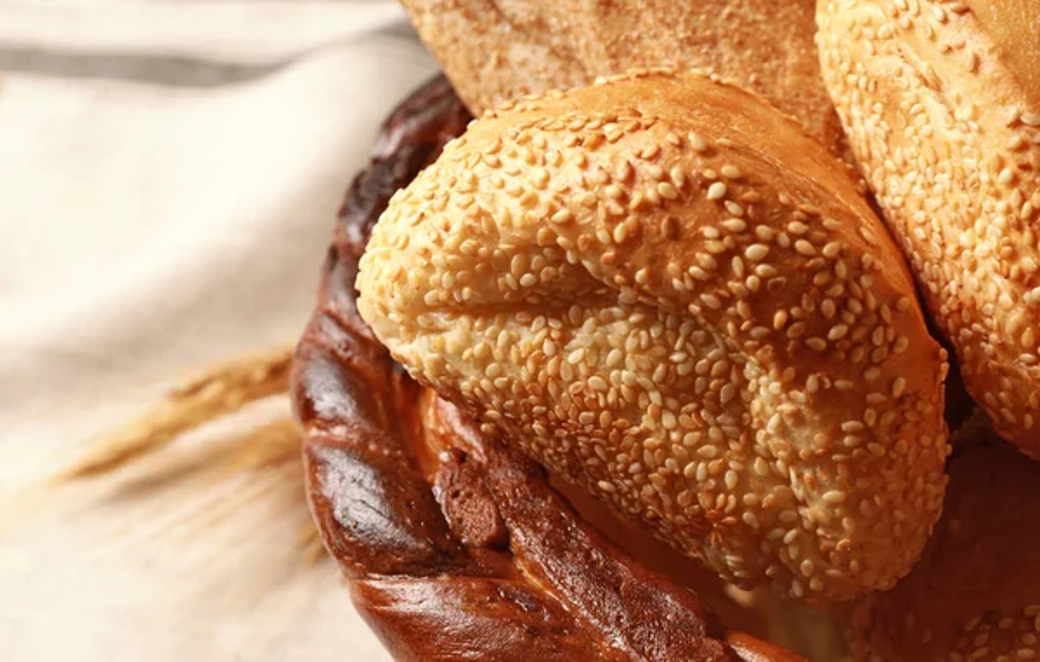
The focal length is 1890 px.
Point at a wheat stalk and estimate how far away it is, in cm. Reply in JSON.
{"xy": [188, 411], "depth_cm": 41.9}
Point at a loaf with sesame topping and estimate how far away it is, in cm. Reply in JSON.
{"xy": [680, 326], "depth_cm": 29.4}
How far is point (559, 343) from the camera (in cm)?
29.9
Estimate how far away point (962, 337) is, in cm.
30.4
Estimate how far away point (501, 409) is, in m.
0.304
